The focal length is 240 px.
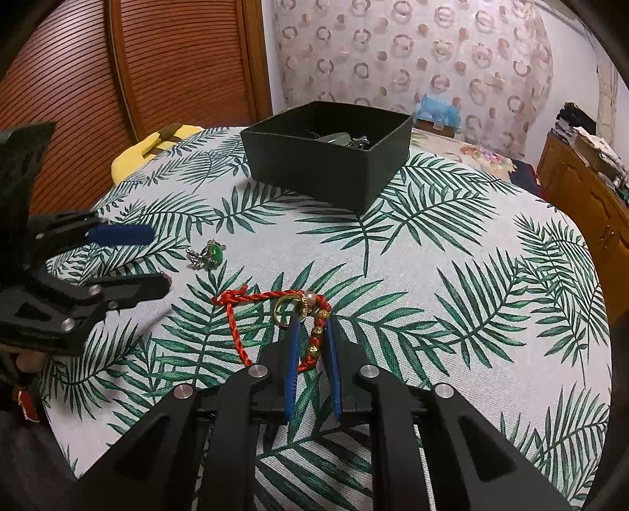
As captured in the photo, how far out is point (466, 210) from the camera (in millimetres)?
189

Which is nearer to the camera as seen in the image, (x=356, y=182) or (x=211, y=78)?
(x=356, y=182)

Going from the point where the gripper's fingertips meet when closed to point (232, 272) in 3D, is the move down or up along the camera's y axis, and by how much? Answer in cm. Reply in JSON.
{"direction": "up", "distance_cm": 3.2}

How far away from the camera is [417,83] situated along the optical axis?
4.463 feet

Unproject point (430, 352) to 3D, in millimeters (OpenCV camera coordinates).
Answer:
(64, 48, 115)

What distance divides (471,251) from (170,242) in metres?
0.249

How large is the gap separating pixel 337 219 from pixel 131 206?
26.3 centimetres

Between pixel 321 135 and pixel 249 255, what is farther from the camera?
pixel 321 135

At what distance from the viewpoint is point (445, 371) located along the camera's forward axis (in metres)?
0.107

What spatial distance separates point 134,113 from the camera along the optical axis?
56.9 centimetres

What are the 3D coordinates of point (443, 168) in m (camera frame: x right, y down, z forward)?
(0.151, -0.112, 0.236)

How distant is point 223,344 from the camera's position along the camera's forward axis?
127mm

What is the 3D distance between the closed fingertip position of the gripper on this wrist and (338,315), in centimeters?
1.7

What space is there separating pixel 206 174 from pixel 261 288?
19.4 centimetres

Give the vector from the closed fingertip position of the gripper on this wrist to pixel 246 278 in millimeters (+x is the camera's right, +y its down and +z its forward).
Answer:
(-45, -28, 27)

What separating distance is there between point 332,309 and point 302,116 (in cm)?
23.2

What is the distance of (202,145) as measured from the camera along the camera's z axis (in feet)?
1.123

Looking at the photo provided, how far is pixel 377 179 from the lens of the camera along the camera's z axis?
18.0cm

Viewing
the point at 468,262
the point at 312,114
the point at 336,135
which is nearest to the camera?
the point at 468,262

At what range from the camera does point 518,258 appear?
5.87 inches

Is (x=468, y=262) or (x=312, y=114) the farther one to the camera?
(x=312, y=114)

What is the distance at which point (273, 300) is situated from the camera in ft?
0.475

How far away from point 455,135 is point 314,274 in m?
2.010

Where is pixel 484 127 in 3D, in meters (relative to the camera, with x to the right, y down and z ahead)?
(1.344, -1.079, 1.308)

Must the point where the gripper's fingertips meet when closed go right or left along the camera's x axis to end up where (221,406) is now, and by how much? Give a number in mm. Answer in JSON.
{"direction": "left", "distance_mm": 28}

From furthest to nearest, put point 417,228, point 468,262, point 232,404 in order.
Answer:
point 417,228 > point 468,262 > point 232,404

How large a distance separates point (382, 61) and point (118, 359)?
215.5 cm
